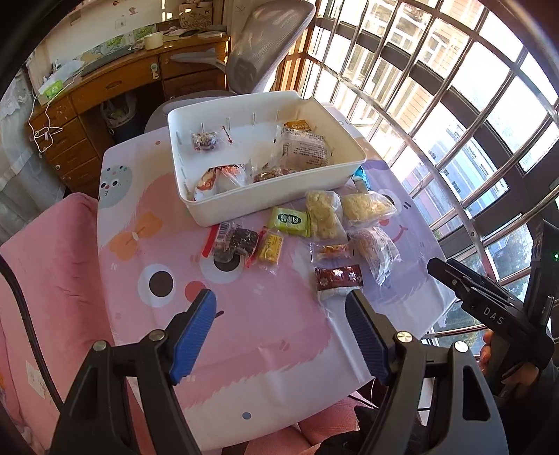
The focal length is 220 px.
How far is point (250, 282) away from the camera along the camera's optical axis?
31.1cm

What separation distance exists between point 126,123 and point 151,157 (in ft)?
3.666

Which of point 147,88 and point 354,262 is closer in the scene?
point 354,262

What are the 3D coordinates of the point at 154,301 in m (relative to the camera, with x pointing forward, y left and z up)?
(0.276, 0.185, -0.096)

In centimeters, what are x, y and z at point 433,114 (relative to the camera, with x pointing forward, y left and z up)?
(36.8, -39.1, 30.8)

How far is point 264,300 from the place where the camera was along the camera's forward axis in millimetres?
303

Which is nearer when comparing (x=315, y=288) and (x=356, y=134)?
(x=315, y=288)

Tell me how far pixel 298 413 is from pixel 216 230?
0.315 metres

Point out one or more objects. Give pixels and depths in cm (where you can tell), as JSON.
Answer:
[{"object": "white bin", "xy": [195, 209], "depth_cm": 27.2}, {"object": "pink bed", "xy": [42, 280]}, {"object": "wooden desk", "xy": [122, 83]}, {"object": "grey office chair", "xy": [258, 53], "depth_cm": 54.7}, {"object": "dark red sachet", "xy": [338, 277], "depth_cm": 31.6}, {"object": "green packet", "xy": [289, 221], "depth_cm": 34.4}]

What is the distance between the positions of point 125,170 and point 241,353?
42.3 cm

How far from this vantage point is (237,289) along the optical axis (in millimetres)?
304

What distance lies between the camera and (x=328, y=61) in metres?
0.599

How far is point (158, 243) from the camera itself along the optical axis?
0.313m

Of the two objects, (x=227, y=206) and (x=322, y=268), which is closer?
(x=227, y=206)

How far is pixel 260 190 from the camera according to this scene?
0.972 ft

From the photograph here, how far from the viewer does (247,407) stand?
233mm

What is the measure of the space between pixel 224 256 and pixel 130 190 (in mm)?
243

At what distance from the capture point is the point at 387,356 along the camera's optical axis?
0.214 feet
